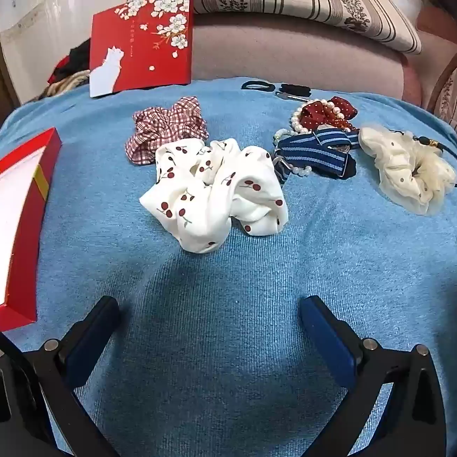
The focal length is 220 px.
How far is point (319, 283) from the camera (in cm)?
12.0
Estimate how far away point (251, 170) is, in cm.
11.1
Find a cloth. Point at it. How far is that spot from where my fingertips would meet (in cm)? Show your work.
Where the fingertips would meet: pixel (210, 292), depth ~ 13.1 cm
Cloth: pixel (204, 186), depth ~ 12.4 cm
Forward = object depth - fingertip depth = 12.4 - 13.1 = -0.7 cm
Right of the fingertips ~ -0.4 cm
Down from the fingertips ~ -6.3 cm
Straight-line distance = sqrt(forward**2 + right**2 + down**2) = sqrt((-0.7)**2 + (-0.4)**2 + (-6.3)**2) = 6.4 cm
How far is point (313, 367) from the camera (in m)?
0.091
